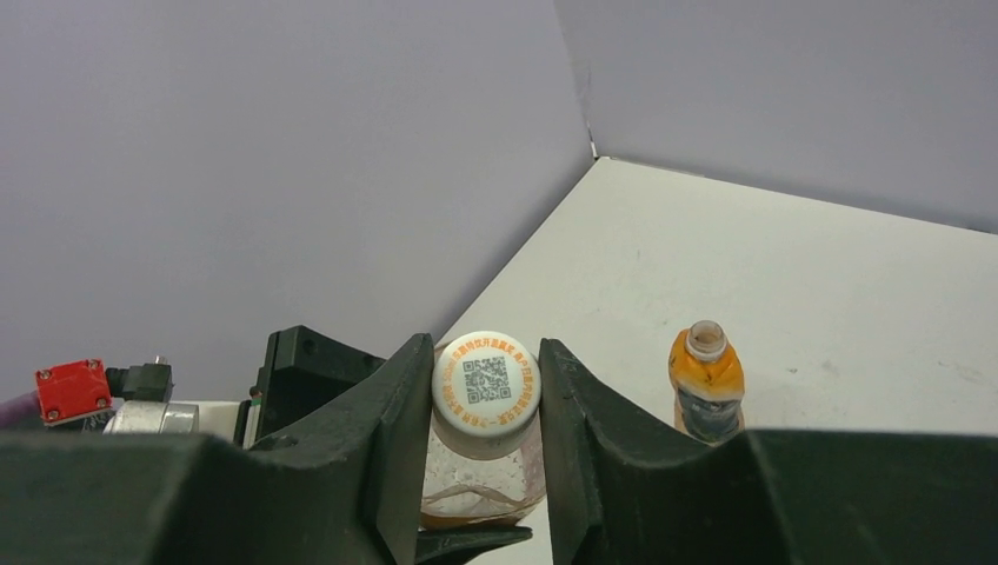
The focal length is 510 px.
Is it true or false that the white cap located at (486, 371) lies on the side of the orange bottle located at (705, 365) opposite the right?
True
Suppose I flip the picture like a mirror. Where does the orange bottle located at (705, 365) land relative to the white cap located at (486, 371): right or left?
Left
